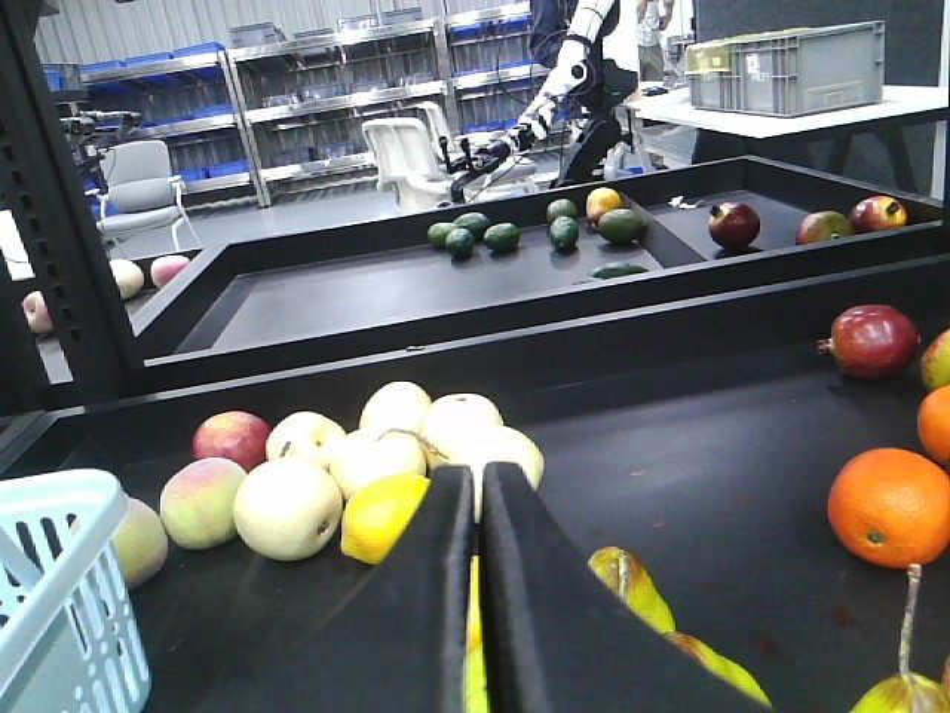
[INFO] jaw alignment to the basket seen at column 70, row 645: 21.8 cm to the left; 23.5 cm down
[INFO] distance from camera to the basket seen at column 70, row 645: 40.9 cm
